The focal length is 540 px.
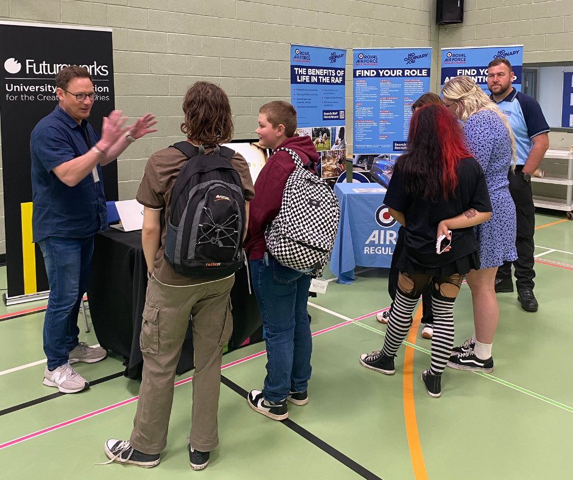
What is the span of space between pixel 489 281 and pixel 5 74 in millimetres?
3284

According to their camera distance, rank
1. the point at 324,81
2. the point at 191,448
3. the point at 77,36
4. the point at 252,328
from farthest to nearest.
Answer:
1. the point at 324,81
2. the point at 77,36
3. the point at 252,328
4. the point at 191,448

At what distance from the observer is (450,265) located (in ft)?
7.98

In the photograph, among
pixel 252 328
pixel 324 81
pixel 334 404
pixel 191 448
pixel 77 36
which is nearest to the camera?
pixel 191 448

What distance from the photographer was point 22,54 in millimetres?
3613

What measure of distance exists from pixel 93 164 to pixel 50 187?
12.7 inches

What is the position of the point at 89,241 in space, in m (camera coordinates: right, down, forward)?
(-0.99, 0.01, 2.72)

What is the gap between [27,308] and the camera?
3.84 metres

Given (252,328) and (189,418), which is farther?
(252,328)

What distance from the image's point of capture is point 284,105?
7.28 ft

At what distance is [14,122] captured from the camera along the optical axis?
369 cm

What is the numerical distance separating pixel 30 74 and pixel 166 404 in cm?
272

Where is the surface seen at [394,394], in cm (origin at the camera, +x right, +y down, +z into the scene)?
(53, 76, 266)

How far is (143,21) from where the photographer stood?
16.7 feet

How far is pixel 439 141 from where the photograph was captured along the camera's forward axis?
89.9 inches

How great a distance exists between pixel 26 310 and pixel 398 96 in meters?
3.87

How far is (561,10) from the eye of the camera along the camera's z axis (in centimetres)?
679

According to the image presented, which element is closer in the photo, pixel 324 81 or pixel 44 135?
pixel 44 135

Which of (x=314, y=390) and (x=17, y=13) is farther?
(x=17, y=13)

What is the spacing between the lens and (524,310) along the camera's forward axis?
12.3 ft

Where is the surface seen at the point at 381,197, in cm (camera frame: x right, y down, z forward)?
(74, -34, 426)

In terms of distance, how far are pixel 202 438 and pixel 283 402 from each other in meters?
0.48

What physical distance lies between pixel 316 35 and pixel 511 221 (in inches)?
175
